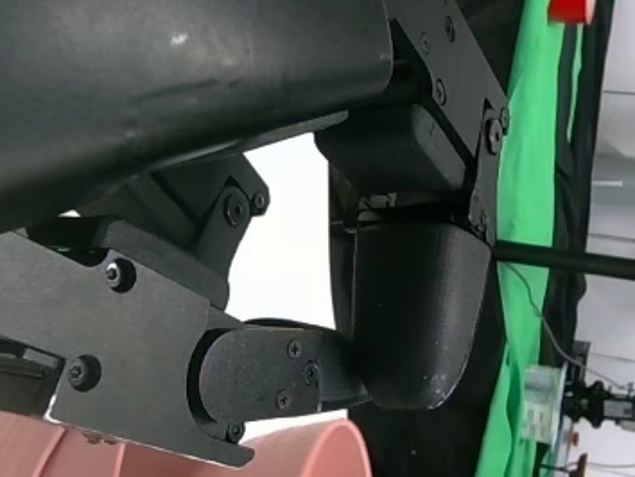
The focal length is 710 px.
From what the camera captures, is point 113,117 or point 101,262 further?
point 101,262

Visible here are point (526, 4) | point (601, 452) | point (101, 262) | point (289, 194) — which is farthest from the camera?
point (601, 452)

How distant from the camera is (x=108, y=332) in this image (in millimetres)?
100

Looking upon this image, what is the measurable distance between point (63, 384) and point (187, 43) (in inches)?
1.90

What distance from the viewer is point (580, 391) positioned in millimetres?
1269

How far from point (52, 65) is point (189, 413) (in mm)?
66

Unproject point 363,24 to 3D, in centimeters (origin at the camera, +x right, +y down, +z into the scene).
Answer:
(0.6, -2.6, 8.9)

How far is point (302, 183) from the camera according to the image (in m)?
0.516

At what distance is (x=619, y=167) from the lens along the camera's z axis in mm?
1538

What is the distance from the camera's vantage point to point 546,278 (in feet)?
3.402

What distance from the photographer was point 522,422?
987 mm

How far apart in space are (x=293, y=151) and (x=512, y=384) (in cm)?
55.2

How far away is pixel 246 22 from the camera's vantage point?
0.250ft

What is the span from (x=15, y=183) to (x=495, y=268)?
2.543 ft

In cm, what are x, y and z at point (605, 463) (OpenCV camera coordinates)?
(81.0, 63.6, 189.4)

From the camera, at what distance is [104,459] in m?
0.221

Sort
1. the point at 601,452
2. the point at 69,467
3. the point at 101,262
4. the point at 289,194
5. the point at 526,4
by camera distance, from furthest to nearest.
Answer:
the point at 601,452 > the point at 526,4 > the point at 289,194 > the point at 69,467 > the point at 101,262

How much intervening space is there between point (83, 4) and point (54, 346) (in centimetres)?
4.5

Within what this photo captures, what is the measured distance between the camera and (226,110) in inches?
3.03

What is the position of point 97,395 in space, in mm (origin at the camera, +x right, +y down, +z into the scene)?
(-29, 21, 99)

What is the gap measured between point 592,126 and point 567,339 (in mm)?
422

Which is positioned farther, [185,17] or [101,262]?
[101,262]
